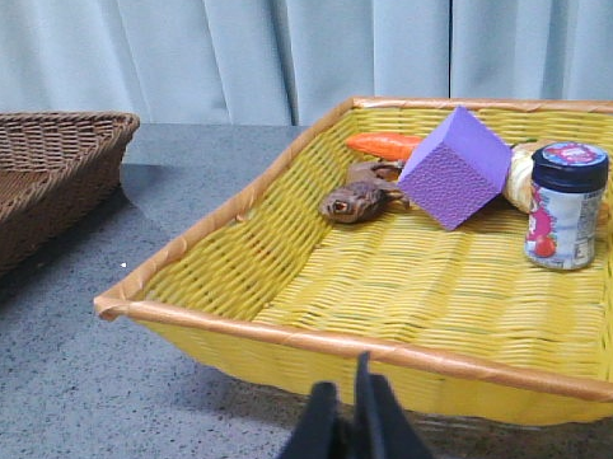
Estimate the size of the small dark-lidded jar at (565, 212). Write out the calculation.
Real size ~ 8.8 cm
Edge pixels: (561, 270), (572, 142)
Apparent size = sqrt((572 - 561)**2 + (270 - 142)**2) = 128 px
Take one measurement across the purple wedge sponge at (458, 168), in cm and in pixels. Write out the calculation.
Real size ~ 8.2 cm
Edge pixels: (422, 209), (493, 131)
Apparent size = sqrt((493 - 422)**2 + (209 - 131)**2) = 105 px
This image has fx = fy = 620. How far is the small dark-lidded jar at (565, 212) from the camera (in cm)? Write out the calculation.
Depth = focal length * real size / apparent size = 620 * 8.8 / 128 = 42.6 cm
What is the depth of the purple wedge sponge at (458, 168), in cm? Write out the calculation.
Depth = focal length * real size / apparent size = 620 * 8.2 / 105 = 48.4 cm
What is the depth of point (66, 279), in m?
0.506
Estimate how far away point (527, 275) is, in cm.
44.3
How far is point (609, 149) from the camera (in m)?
0.550
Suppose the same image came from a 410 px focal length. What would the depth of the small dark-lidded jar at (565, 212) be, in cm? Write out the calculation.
Depth = focal length * real size / apparent size = 410 * 8.8 / 128 = 28.2 cm
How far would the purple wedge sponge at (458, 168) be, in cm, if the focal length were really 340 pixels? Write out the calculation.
Depth = focal length * real size / apparent size = 340 * 8.2 / 105 = 26.6 cm
